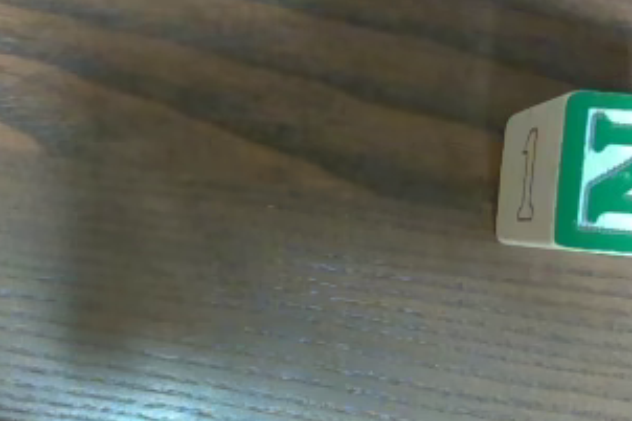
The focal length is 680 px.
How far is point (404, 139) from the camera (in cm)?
15.6
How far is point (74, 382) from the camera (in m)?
0.162
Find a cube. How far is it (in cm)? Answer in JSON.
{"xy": [610, 164], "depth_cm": 12.4}
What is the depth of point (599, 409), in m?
0.156
